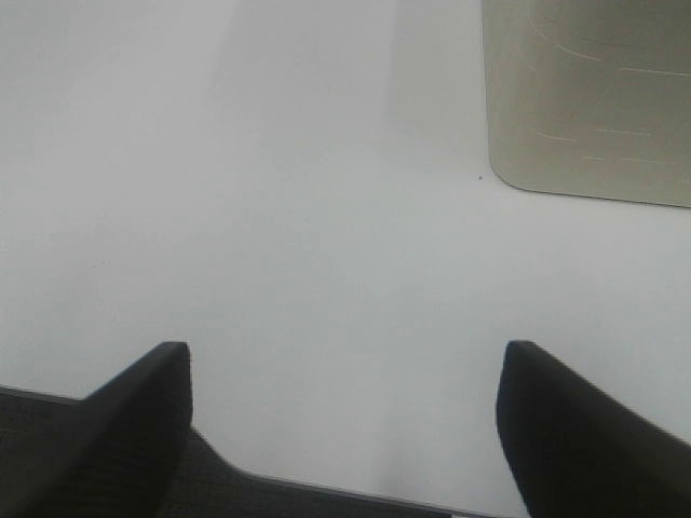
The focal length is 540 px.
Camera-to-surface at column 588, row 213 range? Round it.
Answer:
40 cm
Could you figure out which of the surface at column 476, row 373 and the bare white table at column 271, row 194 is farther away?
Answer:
the bare white table at column 271, row 194
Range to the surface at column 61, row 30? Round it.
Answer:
48 cm
